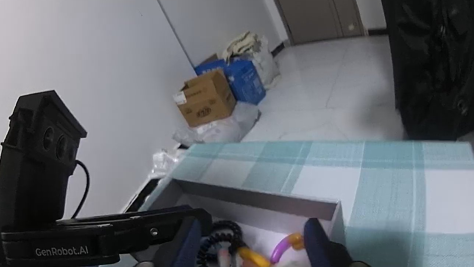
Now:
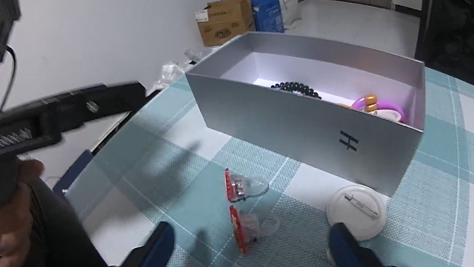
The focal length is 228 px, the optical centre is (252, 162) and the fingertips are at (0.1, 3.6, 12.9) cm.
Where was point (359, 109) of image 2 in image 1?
[280, 252]
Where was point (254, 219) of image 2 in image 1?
out of view
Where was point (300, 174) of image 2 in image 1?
out of view
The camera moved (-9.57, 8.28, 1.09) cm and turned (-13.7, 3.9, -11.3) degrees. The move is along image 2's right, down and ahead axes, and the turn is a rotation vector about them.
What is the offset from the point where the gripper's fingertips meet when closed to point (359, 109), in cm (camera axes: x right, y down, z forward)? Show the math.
Match in image 1: (280, 252)
Lens distortion: too large to triangulate
Depth ≈ 18.9 cm
Right of the camera ≈ 9.8 cm
Down from the camera ≈ -4.9 cm
From the fingertips = (right, down, depth) − fingertips = (9.8, -4.9, 18.9) − (0.1, 3.6, 12.9) = (9.7, -8.5, 6.0) cm
Between the fingers? no
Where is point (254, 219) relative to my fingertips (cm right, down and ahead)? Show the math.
Match in image 1: out of view, so can't triangulate
Depth ≈ 13.4 cm
Right of the camera = (x − centre x) × depth ÷ focal length = (254 − 252) × 13.4 ÷ 228 = 0.1 cm
Down from the camera = (y − centre y) × depth ÷ focal length = (219 − 162) × 13.4 ÷ 228 = 3.4 cm
From the fingertips = (right, down, depth) − fingertips = (0.1, 3.4, 13.4) − (0.1, 3.6, 12.9) = (0.0, -0.2, 0.5) cm
Between the fingers? maybe
